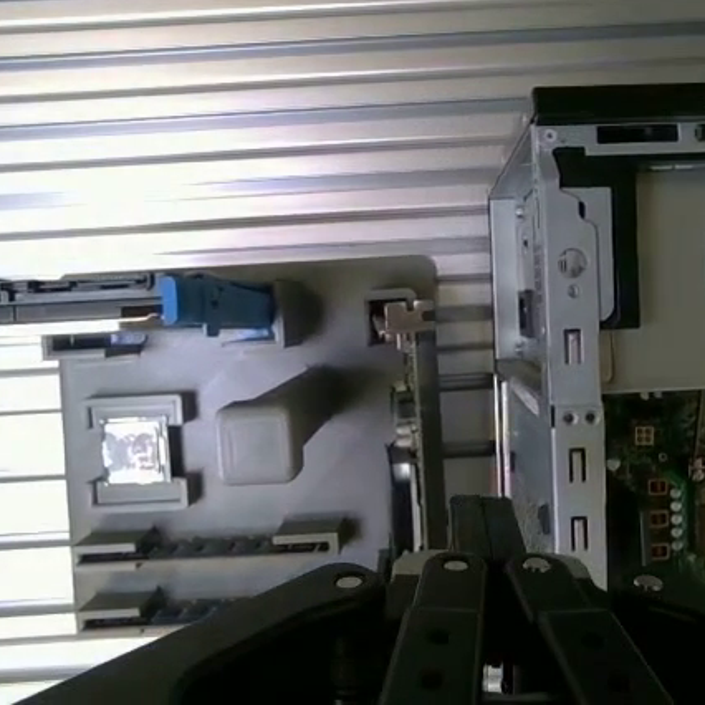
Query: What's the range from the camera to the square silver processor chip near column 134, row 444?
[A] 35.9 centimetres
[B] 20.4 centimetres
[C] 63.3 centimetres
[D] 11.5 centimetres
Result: A
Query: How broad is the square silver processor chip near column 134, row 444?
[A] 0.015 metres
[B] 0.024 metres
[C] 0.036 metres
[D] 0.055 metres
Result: C
